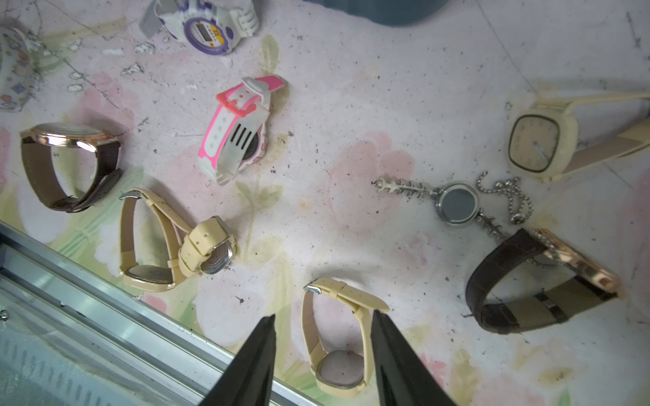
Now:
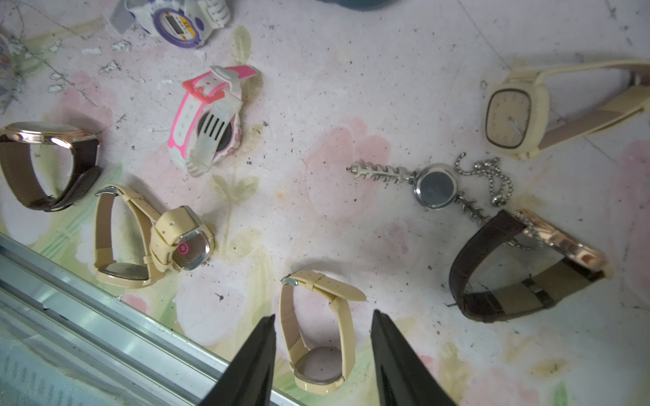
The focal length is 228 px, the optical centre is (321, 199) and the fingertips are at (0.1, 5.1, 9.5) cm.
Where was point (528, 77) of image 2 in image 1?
[557, 105]
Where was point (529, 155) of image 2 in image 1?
[552, 179]
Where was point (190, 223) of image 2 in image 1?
[222, 234]
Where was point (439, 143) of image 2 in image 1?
[462, 160]
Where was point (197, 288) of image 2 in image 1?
[218, 290]
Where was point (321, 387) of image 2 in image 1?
[343, 391]
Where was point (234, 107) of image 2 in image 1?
[261, 117]
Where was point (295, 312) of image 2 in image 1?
[314, 317]
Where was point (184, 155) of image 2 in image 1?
[215, 166]
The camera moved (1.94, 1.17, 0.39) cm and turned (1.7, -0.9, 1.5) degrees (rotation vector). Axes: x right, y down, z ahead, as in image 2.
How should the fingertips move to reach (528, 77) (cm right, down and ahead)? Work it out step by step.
In image 1: (557, 105)
Lens distortion: small
Without the rotation = (557, 105) rotated by (-1.7, 0.9, -1.5) degrees = (559, 105)
Parallax in x = 559 - 528 = 31 px
Pixels from centre = 559 - 321 = 238 px
Depth = (focal length · move right - pixels from centre · move ahead) / parallax = (228 · 1.94 - 238 · 0.39) / 31 = (442.32 - 92.82) / 31 = 349.5 / 31 = 11.3 cm
Right of the camera ≈ 10.3 cm
Down from the camera ≈ -5.6 cm
Offset = (right, down, depth) - fingertips = (10.3, -5.6, 11.3) - (0.1, 5.1, 9.5) = (10.2, -10.7, 1.8) cm
Is that point where the fingertips would close? no
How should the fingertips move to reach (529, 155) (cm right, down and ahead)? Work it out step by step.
In image 1: (552, 179)
Lens distortion: small
Without the rotation = (552, 179) rotated by (-1.7, 0.9, -1.5) degrees = (558, 179)
Parallax in x = 558 - 529 = 29 px
Pixels from centre = 558 - 321 = 237 px
Depth = (focal length · move right - pixels from centre · move ahead) / parallax = (228 · 1.94 - 237 · 0.39) / 29 = (442.32 - 92.43) / 29 = 349.89 / 29 = 12.1 cm
Right of the camera = (x - centre x) · depth / focal length = (529 - 321) · 12.1 / 228 = 11.0 cm
Down from the camera = (y - centre y) · depth / focal length = (155 - 199) · 12.1 / 228 = -2.3 cm
Offset = (right, down, depth) - fingertips = (11.0, -2.3, 12.1) - (0.1, 5.1, 9.5) = (10.9, -7.4, 2.6) cm
Is that point where the fingertips would close? no
